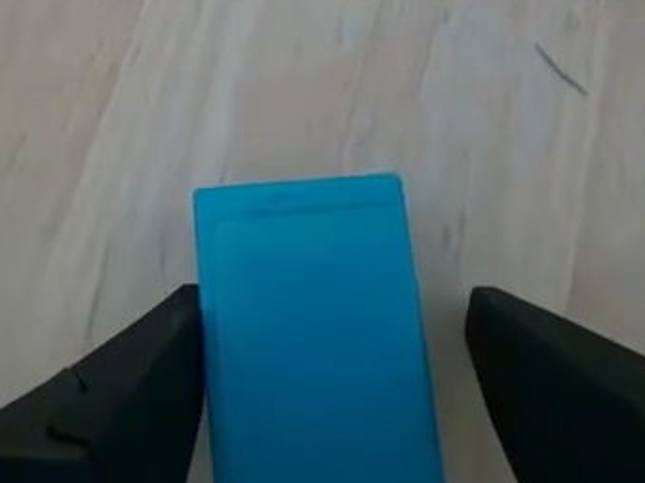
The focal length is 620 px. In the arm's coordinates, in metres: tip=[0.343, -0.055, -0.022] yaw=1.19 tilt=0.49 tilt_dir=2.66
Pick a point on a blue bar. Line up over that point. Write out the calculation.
Blue bar: pixel (320, 352)
Going straight down, the gripper lands at: (335, 309)
Error right in the picture: about -0.005 m
Error up in the picture: about -0.005 m
Picture right, in the arm's axes = (cos(yaw), sin(yaw)) = (cos(1.19), sin(1.19)) = (0.372, 0.928)
Picture up, in the arm's axes = (-sin(yaw), cos(yaw)) = (-0.928, 0.372)
Move = error right * picture right + error up * picture up = -0.005 * (0.372, 0.928) + (-0.005) * (-0.928, 0.372) = (0.003, -0.007) m
Target = tip + move = (0.343, -0.055) + (0.003, -0.007) = (0.346, -0.062) m
Distance to move = sqrt(0.003^2 + (-0.007)^2) = 0.008 m
Lined up to begin with (within 0.02 m)? 0.008 < 0.02, so yes
